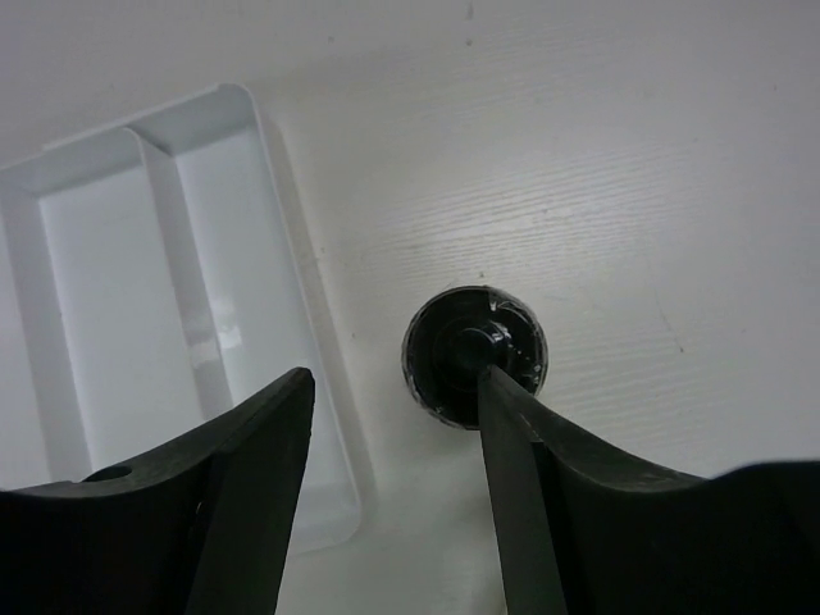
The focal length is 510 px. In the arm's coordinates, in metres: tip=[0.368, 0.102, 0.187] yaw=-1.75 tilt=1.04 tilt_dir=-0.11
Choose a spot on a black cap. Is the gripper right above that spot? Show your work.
Black cap: at (463, 352)
Spot straight below the gripper: (414, 381)
Error right in the image ≈ 0.019 m
Error up in the image ≈ 0.009 m
Image right, in the arm's axes = (cos(yaw), sin(yaw)) = (cos(-1.75), sin(-1.75)) = (-0.178, -0.984)
Image up, in the arm's axes = (-sin(yaw), cos(yaw)) = (0.984, -0.178)
Move = error right * image right + error up * image up = 0.019 * (-0.178, -0.984) + 0.009 * (0.984, -0.178) = (0.005, -0.020) m
Goal = tip + move = (0.368, 0.102) + (0.005, -0.020) = (0.373, 0.082) m
Length of the move = sqrt(0.005^2 + (-0.020)^2) = 0.021 m
Lined up (within 0.02 m)? 0.021 >= 0.02, so no
